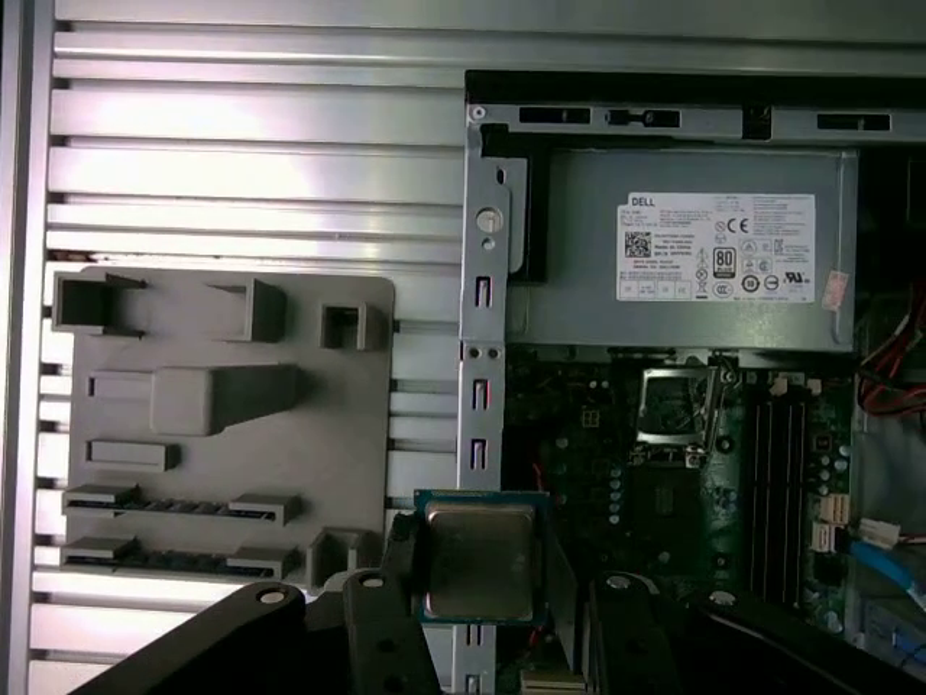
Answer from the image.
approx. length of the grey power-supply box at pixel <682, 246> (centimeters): 12
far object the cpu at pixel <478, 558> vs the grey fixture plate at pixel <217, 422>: grey fixture plate
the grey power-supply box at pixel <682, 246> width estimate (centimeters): 8
